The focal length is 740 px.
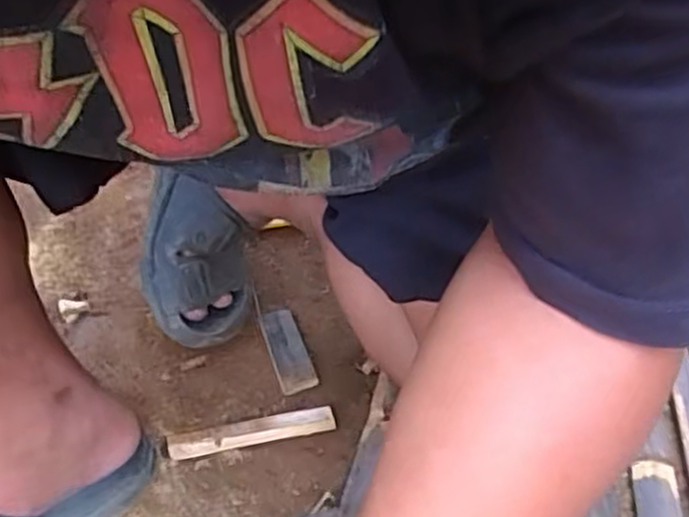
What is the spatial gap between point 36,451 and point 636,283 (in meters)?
0.41

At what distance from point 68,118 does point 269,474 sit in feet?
1.36

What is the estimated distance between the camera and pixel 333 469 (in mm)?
588

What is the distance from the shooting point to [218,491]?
57.7cm

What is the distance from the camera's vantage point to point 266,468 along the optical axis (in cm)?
59.0

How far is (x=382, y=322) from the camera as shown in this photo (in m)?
0.57

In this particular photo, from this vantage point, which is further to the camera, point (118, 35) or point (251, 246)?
point (251, 246)

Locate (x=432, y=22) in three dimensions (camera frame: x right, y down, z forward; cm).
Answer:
(2.2, -6.0, 18.8)

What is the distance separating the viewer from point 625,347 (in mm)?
266

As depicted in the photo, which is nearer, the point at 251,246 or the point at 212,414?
the point at 212,414

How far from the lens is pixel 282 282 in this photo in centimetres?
81.9

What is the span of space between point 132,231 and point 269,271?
0.18 metres

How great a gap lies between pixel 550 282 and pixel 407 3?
0.13 meters

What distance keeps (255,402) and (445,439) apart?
387 millimetres

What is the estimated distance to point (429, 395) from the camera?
301mm

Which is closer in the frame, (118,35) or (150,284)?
(118,35)

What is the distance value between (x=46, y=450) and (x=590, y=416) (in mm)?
370

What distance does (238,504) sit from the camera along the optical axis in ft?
1.86

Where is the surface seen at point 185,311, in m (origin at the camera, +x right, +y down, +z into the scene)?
(-0.147, 0.049, 0.708)

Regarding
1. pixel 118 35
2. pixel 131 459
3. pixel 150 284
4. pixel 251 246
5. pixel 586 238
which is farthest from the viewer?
pixel 251 246

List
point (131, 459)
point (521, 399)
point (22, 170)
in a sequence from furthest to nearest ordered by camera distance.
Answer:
point (131, 459)
point (22, 170)
point (521, 399)

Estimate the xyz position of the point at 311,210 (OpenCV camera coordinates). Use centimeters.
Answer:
(-2.8, -4.2, 65.4)

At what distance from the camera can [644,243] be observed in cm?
22.4
